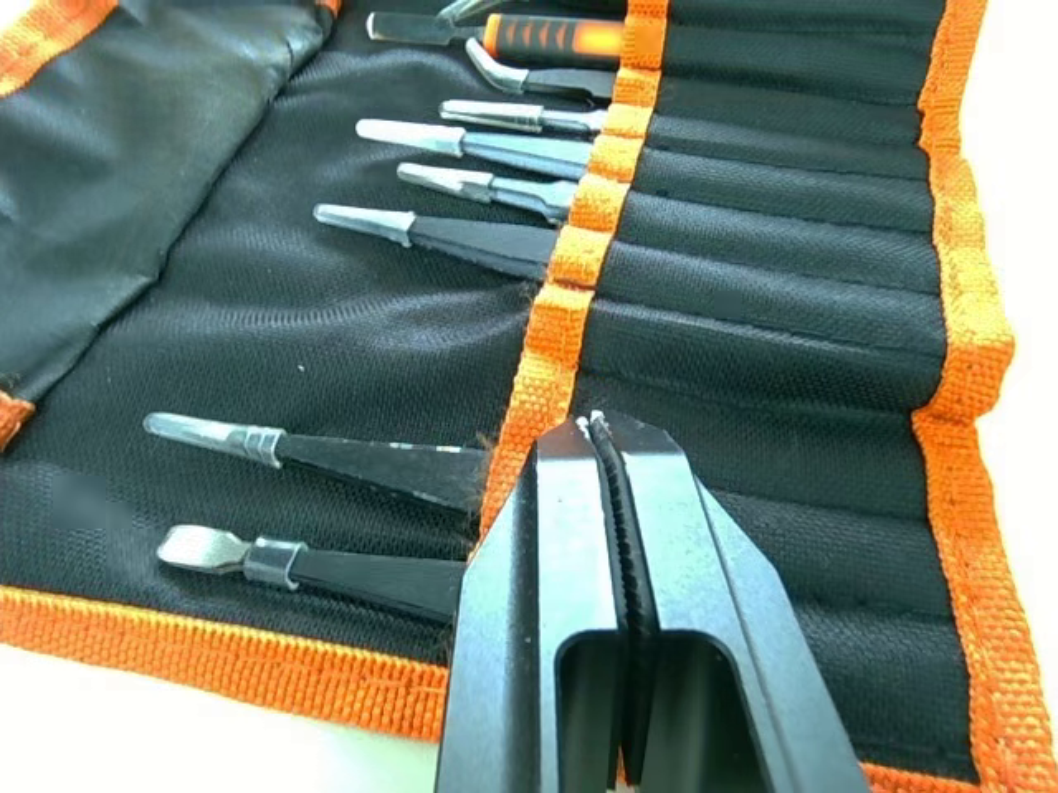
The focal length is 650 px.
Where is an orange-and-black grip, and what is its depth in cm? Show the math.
Position in the image: (523, 40)
Edges: (483, 37), (620, 45)
Size in pixels = √((620 - 483)² + (45 - 37)²) = 137 px
True size ≈ 3.4 cm
Distance = focal length × true size / size in pixels = 650 × 3.4 / 137 = 16.1 cm
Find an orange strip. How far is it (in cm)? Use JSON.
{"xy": [53, 25], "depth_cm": 14.8}
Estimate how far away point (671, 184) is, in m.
0.13
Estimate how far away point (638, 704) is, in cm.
6.1
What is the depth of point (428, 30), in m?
0.17
